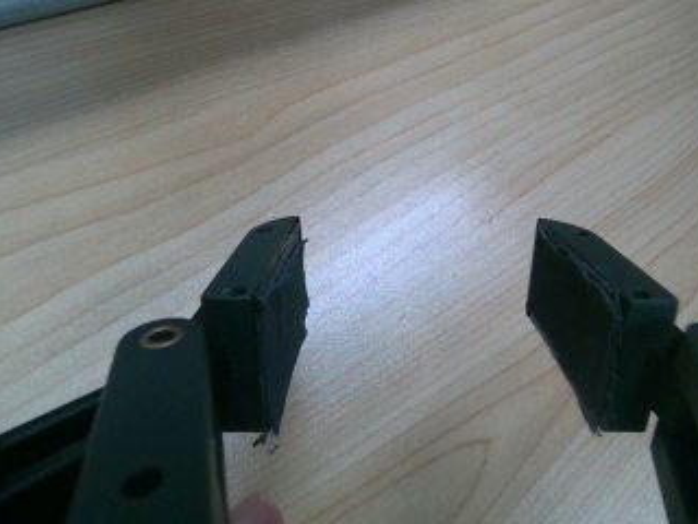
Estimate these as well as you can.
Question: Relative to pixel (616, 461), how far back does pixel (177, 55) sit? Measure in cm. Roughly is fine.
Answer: 4

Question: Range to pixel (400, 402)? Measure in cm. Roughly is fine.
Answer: 13

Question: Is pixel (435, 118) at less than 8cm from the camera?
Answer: no

